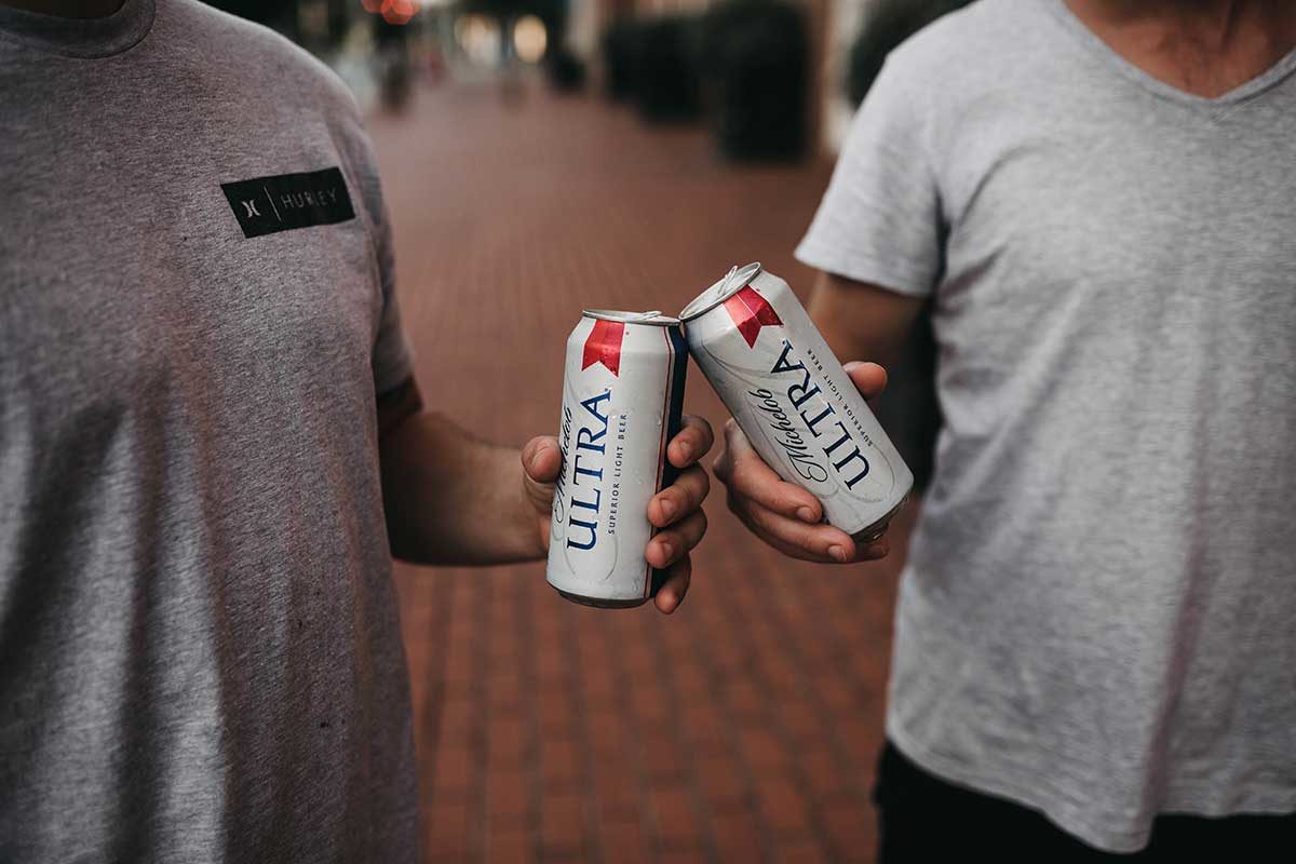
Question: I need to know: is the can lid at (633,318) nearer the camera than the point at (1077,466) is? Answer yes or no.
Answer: yes

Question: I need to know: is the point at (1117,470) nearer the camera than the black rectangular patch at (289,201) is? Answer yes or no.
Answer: no

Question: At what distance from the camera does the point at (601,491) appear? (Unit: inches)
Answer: 29.7 inches

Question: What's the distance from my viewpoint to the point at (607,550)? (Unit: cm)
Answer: 76.4 centimetres

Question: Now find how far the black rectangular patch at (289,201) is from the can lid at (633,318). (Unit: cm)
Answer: 19.6 centimetres

